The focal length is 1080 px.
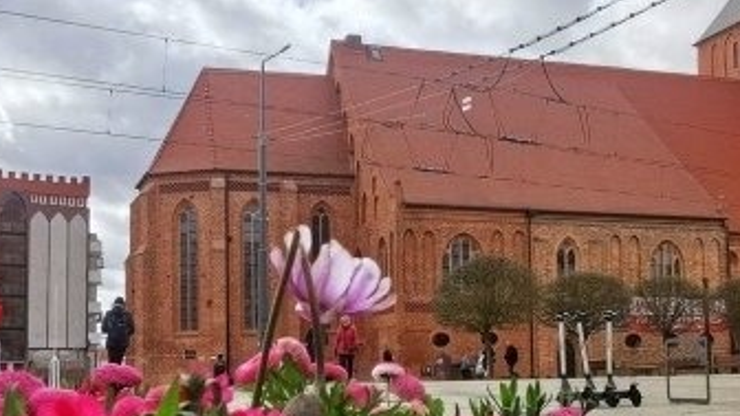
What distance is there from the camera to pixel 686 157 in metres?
52.7

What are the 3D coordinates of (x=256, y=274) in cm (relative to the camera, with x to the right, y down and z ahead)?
(-469, 285, 4760)

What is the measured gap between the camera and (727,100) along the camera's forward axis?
183 ft

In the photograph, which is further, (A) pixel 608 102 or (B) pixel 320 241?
(A) pixel 608 102

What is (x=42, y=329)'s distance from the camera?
13732mm

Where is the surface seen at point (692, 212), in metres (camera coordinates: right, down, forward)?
(15.05, 0.13, 49.23)

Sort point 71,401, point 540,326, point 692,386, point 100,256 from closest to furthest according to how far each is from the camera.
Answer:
point 71,401
point 692,386
point 540,326
point 100,256

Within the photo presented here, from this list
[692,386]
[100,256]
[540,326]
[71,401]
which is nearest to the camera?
[71,401]

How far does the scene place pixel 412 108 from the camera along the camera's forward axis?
4963 cm

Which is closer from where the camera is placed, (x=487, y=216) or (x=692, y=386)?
(x=692, y=386)

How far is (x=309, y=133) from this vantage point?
52.1 metres

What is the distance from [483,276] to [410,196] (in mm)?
5890

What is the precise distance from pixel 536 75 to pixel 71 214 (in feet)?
140

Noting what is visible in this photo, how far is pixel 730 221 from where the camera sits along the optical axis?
5073cm

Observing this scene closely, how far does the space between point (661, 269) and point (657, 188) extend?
13.3ft

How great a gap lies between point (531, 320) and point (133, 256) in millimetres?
19978

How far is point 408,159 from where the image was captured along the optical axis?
48.4m

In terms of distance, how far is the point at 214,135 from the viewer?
50.5 m

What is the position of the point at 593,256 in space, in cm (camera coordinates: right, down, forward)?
(1008, 214, 4812)

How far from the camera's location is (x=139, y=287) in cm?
5112

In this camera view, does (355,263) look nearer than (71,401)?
No

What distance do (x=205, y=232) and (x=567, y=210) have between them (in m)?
15.8

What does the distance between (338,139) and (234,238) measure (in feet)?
22.9
